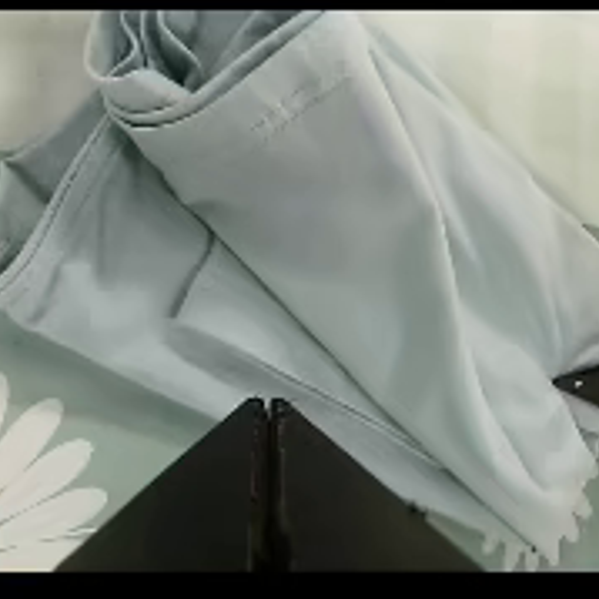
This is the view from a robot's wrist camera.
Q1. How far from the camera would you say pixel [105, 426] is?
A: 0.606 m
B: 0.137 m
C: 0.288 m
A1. C

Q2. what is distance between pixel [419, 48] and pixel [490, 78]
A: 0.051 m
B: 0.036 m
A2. A

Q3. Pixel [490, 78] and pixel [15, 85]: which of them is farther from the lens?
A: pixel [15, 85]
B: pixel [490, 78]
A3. B

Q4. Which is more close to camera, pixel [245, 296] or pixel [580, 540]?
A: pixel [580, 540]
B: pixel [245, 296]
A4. B

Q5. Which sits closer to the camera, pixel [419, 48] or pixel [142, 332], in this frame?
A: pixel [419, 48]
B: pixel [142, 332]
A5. B

